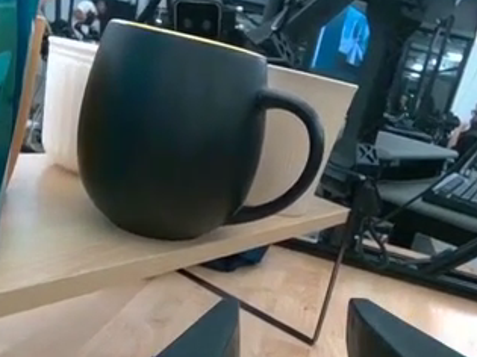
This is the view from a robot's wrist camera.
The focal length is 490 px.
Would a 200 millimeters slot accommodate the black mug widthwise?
yes
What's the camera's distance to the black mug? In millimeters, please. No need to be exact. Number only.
233
